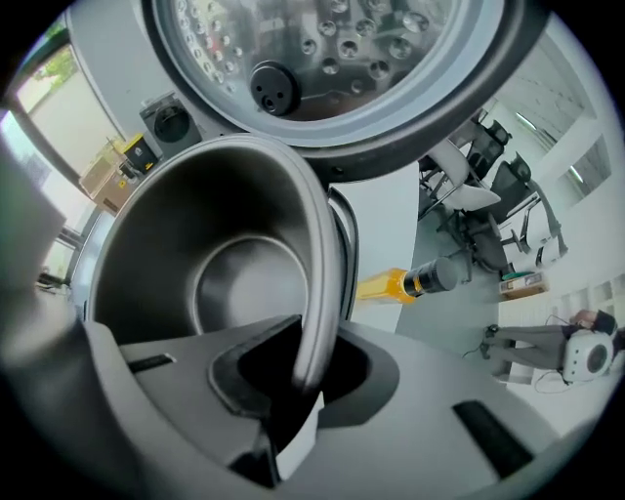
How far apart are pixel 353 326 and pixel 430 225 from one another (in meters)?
1.784

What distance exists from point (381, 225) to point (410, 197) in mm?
188

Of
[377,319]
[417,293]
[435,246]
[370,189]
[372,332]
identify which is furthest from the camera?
[435,246]

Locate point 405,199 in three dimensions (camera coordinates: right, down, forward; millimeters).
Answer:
(312, -152, 426)

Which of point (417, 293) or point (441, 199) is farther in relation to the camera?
point (441, 199)

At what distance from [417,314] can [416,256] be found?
1.727 feet

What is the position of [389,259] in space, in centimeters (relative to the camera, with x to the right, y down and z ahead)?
(19.5, 3.4, 34.2)

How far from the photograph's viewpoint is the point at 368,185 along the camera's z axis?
0.433 metres

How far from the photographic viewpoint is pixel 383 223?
0.382 meters

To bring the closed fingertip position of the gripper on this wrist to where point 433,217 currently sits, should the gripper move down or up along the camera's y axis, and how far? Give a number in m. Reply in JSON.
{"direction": "up", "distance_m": 0.376}

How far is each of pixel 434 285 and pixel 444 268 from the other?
0.069ft

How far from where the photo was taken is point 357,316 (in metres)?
0.285

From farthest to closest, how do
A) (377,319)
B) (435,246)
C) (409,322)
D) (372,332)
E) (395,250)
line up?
(435,246), (409,322), (395,250), (377,319), (372,332)

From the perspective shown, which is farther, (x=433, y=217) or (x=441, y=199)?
(x=433, y=217)

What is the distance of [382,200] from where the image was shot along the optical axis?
0.414 metres

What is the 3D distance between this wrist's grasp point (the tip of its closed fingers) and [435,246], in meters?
1.712

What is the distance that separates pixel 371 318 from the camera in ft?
0.937

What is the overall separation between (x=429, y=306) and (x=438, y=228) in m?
0.835

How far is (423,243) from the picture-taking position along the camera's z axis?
4.083 feet

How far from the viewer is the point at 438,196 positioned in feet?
3.039

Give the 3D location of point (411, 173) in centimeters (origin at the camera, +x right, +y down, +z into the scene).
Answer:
(39.9, -28.7, 48.4)

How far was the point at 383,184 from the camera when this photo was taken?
442mm

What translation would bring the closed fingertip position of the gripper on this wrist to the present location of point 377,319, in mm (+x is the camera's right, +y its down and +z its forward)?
(152, 109, 179)

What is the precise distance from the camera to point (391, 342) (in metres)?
0.099

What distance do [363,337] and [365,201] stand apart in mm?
384
